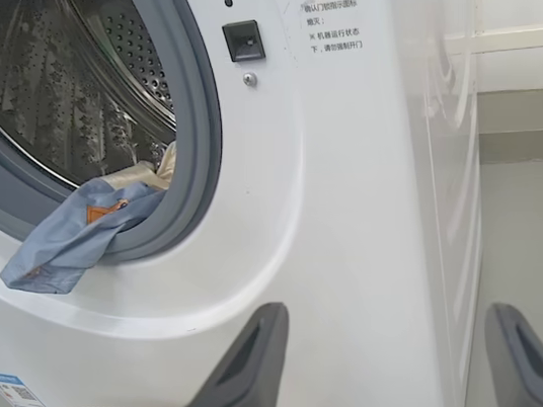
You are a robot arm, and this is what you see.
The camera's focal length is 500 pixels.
How far away from the viewer does point (44, 30) sit? I need it in meters. Tell me briefly. 0.686 metres, roughly.
How far away from the viewer does point (216, 45) sit? I need it in meters. Tell me briefly. Roughly 0.307 metres.
Work out how far point (396, 109) is from the camera's viewpoint. I need it in meters. Tell me briefly. Estimated at 0.262 metres.
